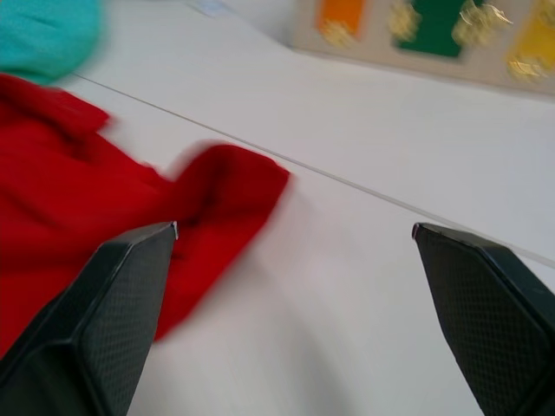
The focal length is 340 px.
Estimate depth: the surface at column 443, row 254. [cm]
Roughly 8.5 centimetres from the viewpoint.

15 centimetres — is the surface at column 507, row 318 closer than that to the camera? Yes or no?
yes

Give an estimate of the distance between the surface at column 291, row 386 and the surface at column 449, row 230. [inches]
About 3.7 inches.

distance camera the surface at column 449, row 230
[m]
About 0.090 metres from the camera.

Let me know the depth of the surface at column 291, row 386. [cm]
The camera is 14.0 centimetres from the surface at column 291, row 386.

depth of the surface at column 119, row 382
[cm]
Depth: 6.4 centimetres.

